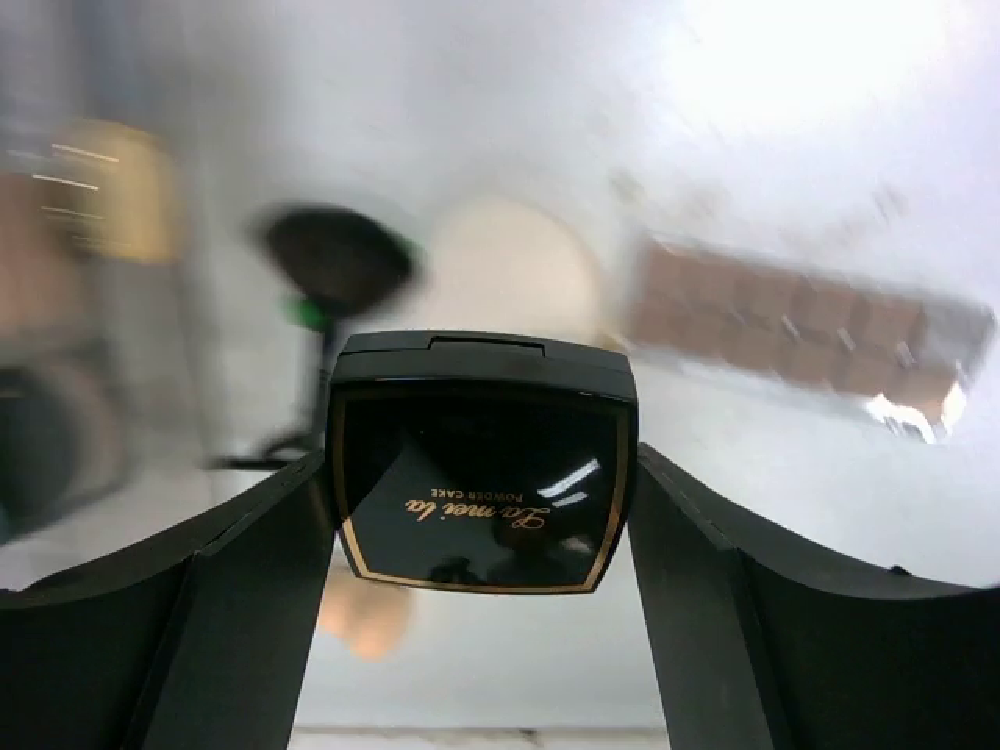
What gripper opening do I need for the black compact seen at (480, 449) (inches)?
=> Close to 2.5 inches.
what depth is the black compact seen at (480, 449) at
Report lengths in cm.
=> Roughly 12.5 centimeters from the viewpoint.
